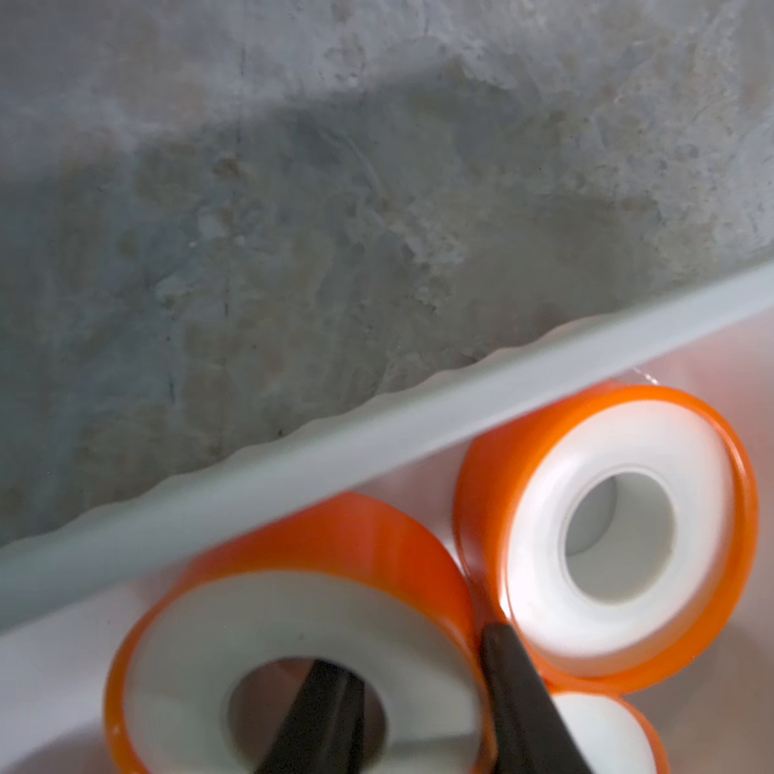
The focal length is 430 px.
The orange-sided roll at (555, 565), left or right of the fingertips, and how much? Right by 31 mm
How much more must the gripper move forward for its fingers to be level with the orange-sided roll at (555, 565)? 10 mm
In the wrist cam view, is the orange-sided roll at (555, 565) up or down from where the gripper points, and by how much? Up by 10 mm
